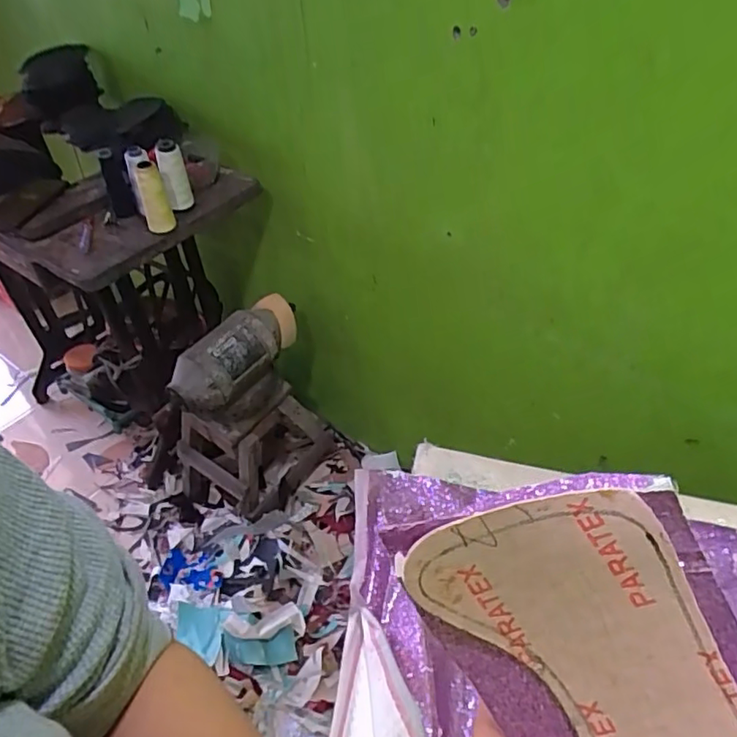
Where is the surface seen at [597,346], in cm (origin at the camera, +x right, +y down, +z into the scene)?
(37.1, -3.5, 94.8)

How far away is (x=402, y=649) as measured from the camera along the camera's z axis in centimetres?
49.4

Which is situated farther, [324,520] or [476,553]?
[324,520]

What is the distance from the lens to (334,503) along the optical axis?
4.709 ft

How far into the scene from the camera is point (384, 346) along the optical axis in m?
1.477

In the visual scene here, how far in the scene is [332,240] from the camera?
1.221m

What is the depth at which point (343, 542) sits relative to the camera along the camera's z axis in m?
1.356

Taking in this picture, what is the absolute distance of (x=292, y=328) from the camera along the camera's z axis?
4.152 ft

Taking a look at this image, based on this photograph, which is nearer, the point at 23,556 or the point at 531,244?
the point at 23,556

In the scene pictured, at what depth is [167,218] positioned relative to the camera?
1032 millimetres

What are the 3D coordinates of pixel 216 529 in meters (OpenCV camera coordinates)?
(-0.369, 0.392, 1.426)

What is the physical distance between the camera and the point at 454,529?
0.173 m

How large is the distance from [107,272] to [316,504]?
0.785m

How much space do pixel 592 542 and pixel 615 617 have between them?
24 millimetres

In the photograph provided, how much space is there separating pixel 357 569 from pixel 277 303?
79.0 centimetres

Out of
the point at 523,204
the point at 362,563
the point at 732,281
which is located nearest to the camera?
the point at 362,563

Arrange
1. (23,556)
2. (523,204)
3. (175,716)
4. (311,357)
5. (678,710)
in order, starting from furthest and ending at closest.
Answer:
(311,357) → (523,204) → (175,716) → (23,556) → (678,710)

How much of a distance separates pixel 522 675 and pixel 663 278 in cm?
75.8

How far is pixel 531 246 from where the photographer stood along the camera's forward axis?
1221 millimetres

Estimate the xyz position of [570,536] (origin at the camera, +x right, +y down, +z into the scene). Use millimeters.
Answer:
(60, 49, 173)

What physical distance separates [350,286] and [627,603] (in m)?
1.183

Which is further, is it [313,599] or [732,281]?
[313,599]

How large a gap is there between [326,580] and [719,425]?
2.742 feet
